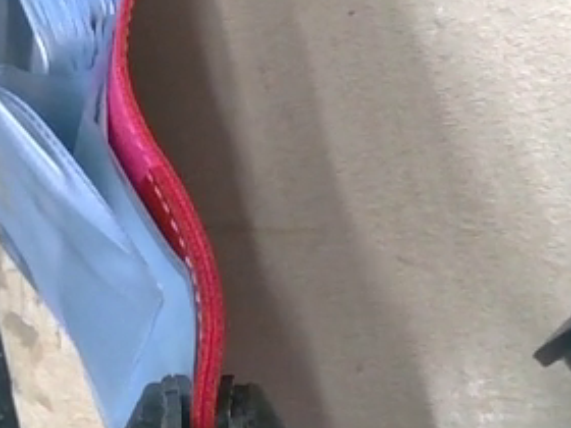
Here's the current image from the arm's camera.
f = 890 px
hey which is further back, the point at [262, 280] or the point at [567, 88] The point at [262, 280], I'd say.
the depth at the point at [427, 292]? 7.5 inches.
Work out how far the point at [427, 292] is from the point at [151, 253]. I get 2.9 inches.
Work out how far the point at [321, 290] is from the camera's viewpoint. About 8.0 inches.
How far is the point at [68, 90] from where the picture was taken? 5.9 inches, roughly.
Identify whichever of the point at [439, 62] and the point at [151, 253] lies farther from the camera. I think the point at [439, 62].
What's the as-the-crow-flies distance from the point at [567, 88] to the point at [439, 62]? I'd say 1.0 inches.
